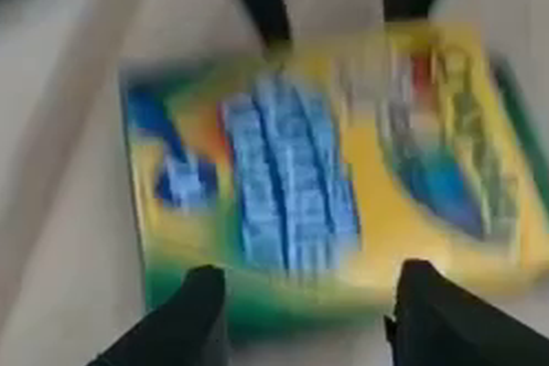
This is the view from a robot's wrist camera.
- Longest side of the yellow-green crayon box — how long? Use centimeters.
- 9.6 centimeters
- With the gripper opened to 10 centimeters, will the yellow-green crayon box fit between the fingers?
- Yes
